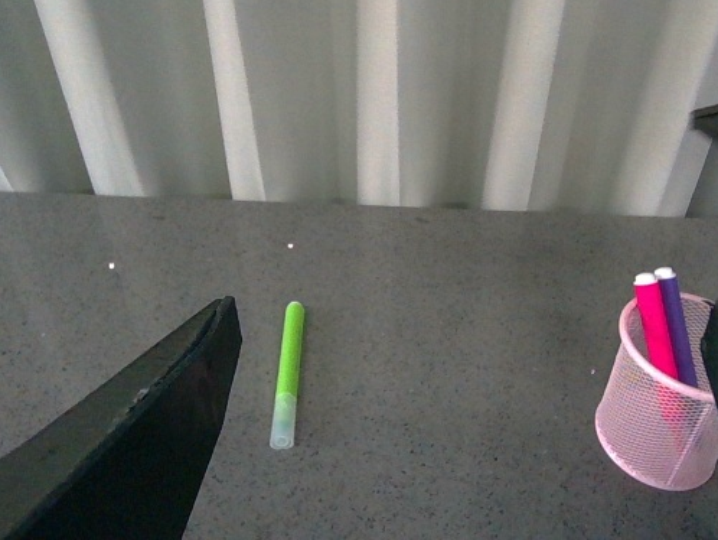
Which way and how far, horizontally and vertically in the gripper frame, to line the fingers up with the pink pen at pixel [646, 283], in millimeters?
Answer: 135 mm right, 151 mm down
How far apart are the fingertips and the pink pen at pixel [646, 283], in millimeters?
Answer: About 286 mm
